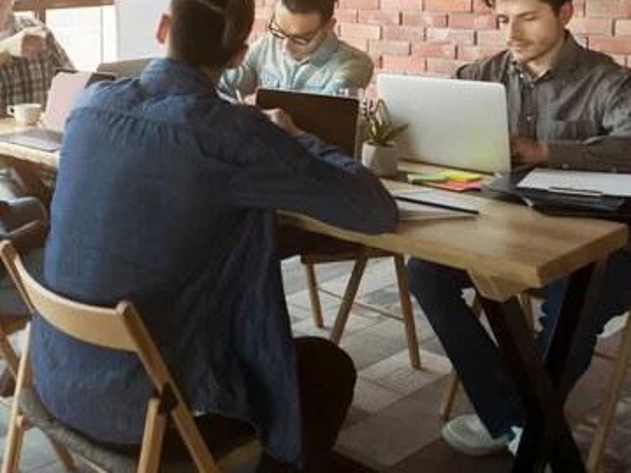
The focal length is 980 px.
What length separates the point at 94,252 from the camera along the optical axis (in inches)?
69.7

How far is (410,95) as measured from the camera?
260 cm

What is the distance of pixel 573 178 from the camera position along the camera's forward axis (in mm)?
2437

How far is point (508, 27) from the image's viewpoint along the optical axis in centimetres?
286

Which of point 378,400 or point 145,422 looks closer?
point 145,422

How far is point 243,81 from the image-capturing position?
3.75 metres

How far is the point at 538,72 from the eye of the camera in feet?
9.64

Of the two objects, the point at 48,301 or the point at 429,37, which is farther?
the point at 429,37

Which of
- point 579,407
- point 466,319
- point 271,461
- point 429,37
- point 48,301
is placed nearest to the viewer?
point 48,301

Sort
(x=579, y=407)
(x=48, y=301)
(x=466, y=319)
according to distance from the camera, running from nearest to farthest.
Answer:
(x=48, y=301), (x=466, y=319), (x=579, y=407)

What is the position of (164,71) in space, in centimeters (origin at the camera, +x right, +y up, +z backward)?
(-28, 31, -182)

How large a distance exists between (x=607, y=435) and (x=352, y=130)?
3.52 ft

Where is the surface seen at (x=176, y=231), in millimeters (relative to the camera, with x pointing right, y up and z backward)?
(-245, 9, -1729)

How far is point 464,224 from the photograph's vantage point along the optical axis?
2.11m

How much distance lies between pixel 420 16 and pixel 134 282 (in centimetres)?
325

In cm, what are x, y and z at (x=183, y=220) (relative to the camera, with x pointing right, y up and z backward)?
(-23, 3, -172)

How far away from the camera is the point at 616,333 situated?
384cm

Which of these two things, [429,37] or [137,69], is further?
[429,37]

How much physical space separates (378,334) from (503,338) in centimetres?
168

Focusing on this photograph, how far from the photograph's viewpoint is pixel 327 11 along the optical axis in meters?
3.43

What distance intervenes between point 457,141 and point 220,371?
3.41 feet

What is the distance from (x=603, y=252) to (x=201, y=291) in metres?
0.83

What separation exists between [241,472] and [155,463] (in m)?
0.97
